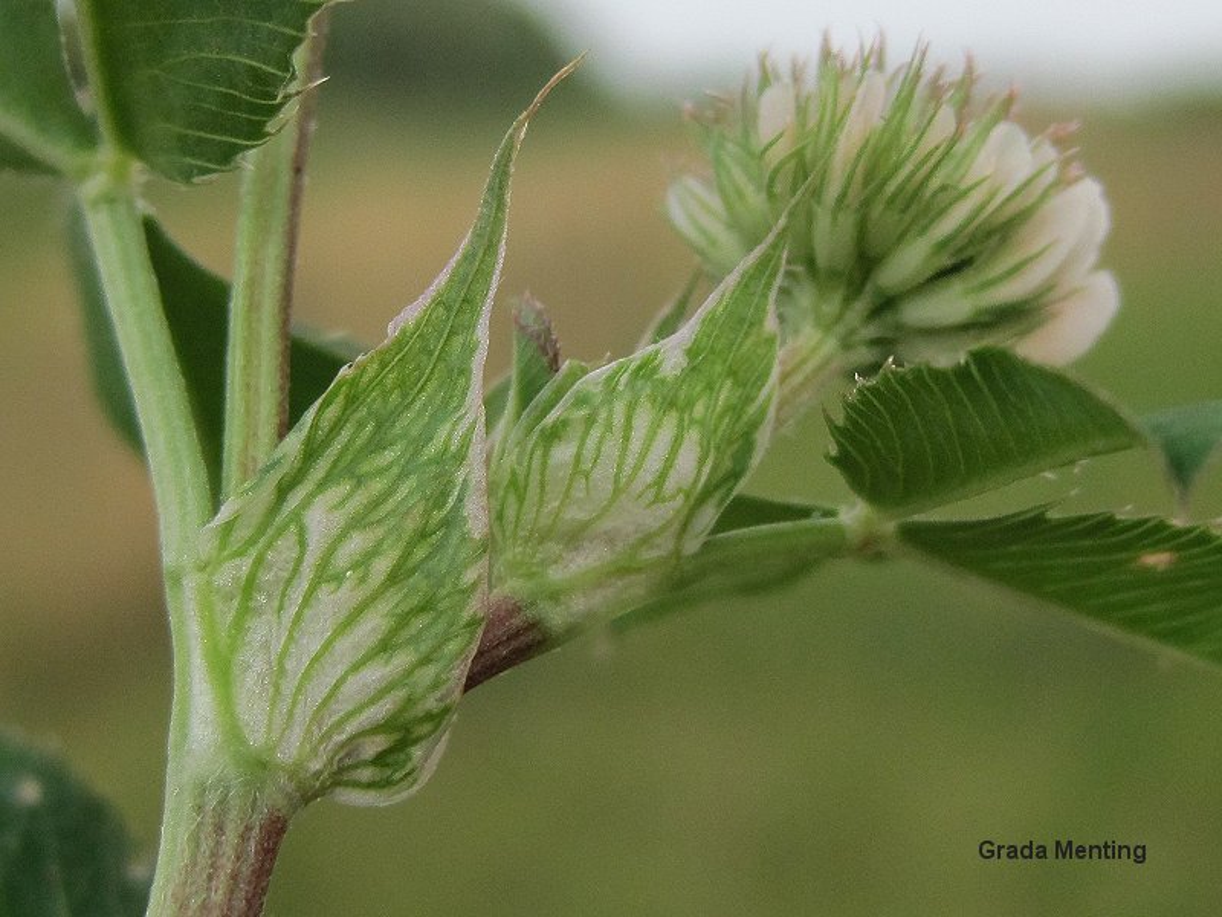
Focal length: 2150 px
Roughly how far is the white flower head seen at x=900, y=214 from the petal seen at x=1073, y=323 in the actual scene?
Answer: 0.007m
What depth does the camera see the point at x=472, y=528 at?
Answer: 0.056m
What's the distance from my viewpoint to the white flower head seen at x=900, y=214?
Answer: 0.068m
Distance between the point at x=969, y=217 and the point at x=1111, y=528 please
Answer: 0.011m
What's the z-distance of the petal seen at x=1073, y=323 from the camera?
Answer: 0.070m
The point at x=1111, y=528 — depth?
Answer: 0.066m
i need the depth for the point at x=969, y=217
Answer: 0.067m
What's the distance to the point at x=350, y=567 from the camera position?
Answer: 0.056m
